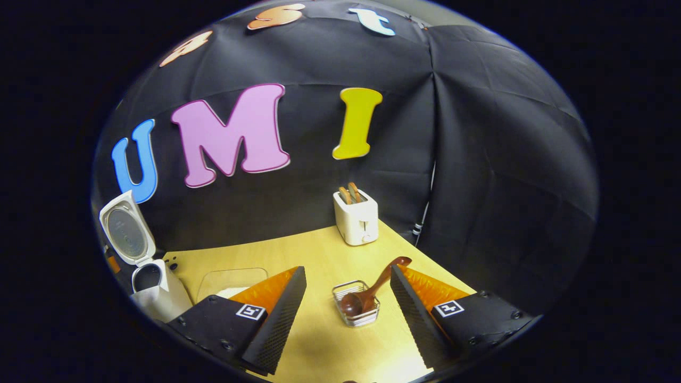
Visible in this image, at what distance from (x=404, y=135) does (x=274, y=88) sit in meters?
0.508

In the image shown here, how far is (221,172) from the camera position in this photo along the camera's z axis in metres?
0.423

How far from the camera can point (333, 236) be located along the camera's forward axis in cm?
66.2

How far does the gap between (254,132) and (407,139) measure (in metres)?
0.556

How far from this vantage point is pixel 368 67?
43.0 centimetres

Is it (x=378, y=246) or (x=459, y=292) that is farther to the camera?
(x=378, y=246)

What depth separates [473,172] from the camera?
0.487 meters

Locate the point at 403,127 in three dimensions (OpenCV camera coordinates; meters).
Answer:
(0.242, -0.308, 0.598)

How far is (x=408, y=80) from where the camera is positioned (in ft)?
1.640

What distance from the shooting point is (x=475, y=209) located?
1.631ft

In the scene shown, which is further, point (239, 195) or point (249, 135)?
point (239, 195)

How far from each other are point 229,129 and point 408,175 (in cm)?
68.3

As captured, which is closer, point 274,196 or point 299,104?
point 299,104

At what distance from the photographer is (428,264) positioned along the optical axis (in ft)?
1.450

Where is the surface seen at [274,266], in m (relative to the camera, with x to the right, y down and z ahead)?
(-0.229, 0.268, 0.504)

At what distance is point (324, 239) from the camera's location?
64.4 cm

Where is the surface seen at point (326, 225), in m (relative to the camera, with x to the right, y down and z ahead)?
(-0.065, 0.145, 0.738)

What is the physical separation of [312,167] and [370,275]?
16.96 inches

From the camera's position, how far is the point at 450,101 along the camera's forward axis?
1.553 ft

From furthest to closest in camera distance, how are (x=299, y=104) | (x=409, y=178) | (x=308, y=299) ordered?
(x=409, y=178) → (x=299, y=104) → (x=308, y=299)

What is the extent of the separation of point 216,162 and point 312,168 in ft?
1.051

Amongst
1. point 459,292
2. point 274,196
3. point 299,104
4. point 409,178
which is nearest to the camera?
point 459,292

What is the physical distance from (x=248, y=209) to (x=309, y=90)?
1.613 feet
